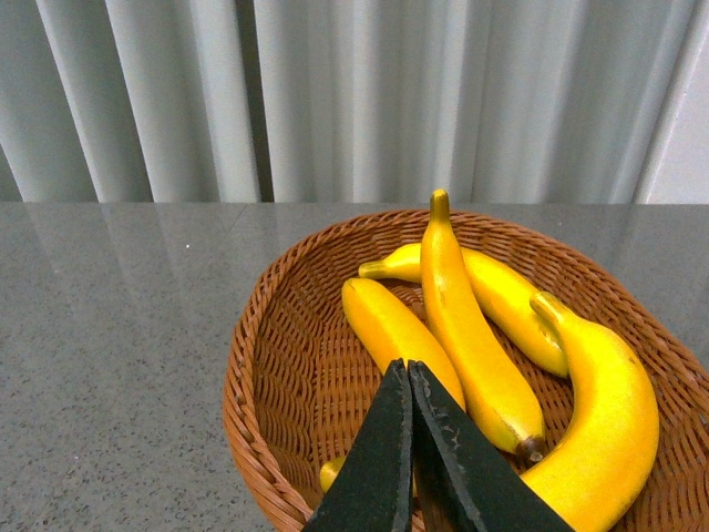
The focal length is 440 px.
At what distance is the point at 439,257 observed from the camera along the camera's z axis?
1.103 feet

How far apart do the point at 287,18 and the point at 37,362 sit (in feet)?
1.496

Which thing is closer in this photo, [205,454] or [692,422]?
[692,422]

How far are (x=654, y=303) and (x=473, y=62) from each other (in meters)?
0.350

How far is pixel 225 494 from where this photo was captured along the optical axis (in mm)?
247

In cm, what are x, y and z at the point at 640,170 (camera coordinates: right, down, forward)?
(40.9, -14.5, 62.6)

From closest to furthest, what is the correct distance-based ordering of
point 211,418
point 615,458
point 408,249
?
point 615,458
point 211,418
point 408,249

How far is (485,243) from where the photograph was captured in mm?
404

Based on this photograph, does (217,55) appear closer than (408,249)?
No

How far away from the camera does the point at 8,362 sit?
0.342 meters

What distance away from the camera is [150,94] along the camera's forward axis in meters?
0.575

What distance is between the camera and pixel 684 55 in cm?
54.5

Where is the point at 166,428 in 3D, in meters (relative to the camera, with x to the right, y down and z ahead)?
(-0.123, 0.103, 0.287)

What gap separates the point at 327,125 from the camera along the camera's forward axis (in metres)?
0.619

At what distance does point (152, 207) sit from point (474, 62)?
0.475 meters

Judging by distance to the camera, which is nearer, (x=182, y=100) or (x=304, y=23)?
(x=304, y=23)

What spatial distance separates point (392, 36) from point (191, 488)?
53.2 cm

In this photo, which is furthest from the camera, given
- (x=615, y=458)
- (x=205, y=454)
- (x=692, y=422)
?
(x=205, y=454)

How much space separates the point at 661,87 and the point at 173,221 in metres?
0.660

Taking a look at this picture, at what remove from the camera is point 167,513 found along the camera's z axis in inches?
9.36

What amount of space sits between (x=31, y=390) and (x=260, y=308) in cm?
18.4

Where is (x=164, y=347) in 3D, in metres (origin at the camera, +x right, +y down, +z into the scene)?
(-0.155, 0.062, 0.357)

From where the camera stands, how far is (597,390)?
0.236 meters
